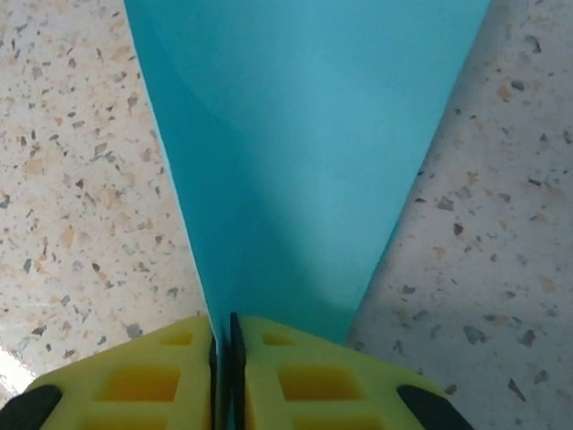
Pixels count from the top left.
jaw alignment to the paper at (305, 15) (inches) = 0.8 right; 2.2 up
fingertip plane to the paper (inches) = 1.9
